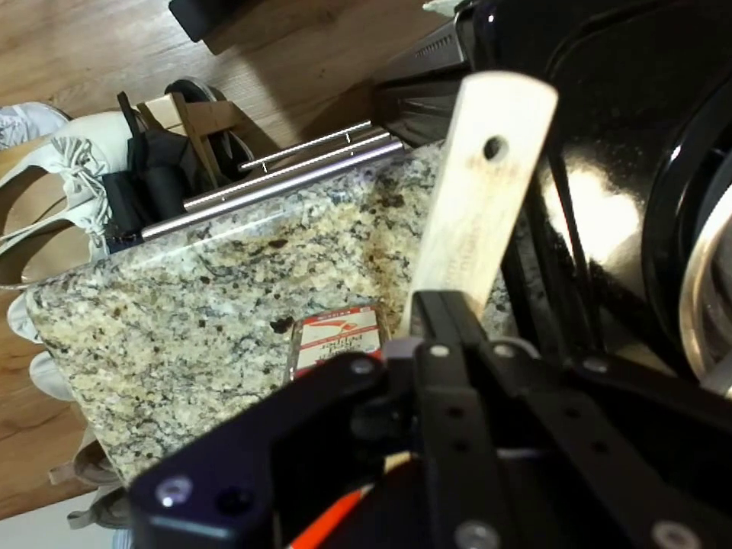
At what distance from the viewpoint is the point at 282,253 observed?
0.33m

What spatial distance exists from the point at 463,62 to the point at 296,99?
0.88 m

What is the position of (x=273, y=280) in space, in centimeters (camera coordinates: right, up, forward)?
(-5.5, -0.4, 32.9)

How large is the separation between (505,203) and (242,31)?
1041 mm

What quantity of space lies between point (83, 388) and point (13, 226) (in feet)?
1.49

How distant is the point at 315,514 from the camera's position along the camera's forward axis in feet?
0.36

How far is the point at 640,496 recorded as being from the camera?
0.254 ft

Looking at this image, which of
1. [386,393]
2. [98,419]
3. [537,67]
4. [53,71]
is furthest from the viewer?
[53,71]

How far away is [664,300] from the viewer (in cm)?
28.3

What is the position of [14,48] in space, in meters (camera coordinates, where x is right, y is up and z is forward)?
(-0.672, 0.432, 1.042)

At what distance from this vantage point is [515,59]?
0.24 metres

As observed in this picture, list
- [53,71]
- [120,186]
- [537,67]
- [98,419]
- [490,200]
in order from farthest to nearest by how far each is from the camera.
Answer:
[53,71] → [120,186] → [98,419] → [537,67] → [490,200]

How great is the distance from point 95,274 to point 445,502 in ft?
1.00

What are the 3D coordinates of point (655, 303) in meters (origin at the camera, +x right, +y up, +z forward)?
(0.143, -0.014, 0.285)

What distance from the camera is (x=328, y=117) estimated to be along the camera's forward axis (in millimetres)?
1116

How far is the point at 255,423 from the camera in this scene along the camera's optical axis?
0.10 m

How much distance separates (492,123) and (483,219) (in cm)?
2.8

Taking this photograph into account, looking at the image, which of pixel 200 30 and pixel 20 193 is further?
pixel 200 30

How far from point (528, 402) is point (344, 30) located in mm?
1093

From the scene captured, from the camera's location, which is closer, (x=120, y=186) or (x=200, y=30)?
(x=120, y=186)

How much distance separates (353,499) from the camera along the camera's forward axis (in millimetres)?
122

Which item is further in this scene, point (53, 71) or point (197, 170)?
point (53, 71)

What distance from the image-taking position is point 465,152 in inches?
6.47
